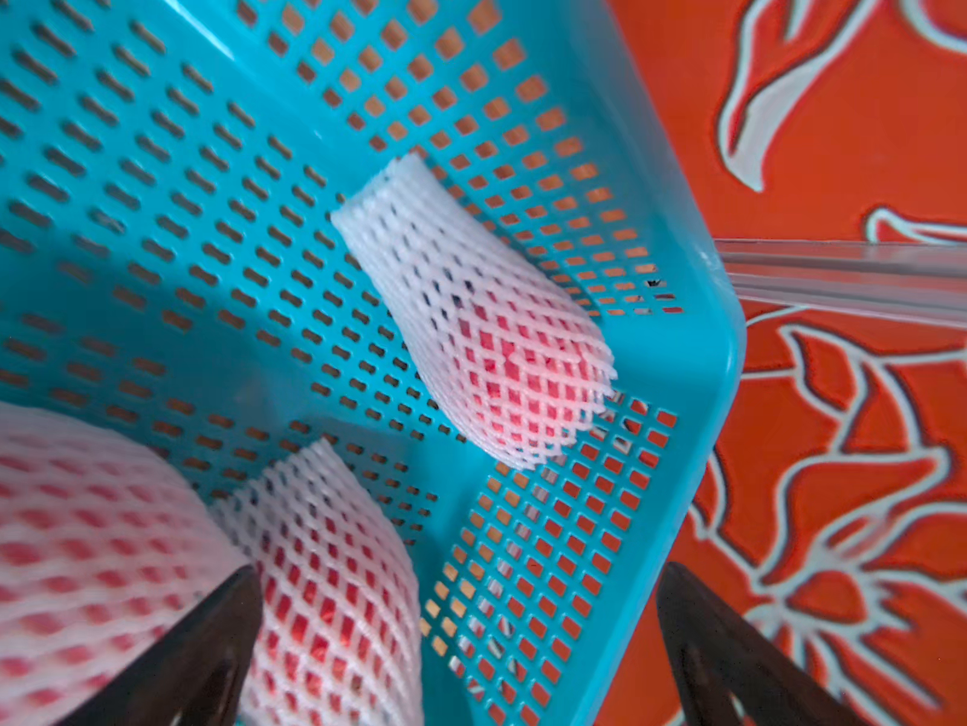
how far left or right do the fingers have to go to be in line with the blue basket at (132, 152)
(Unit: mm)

109mm to the left

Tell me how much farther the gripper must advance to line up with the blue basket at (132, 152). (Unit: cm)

approx. 8.2cm

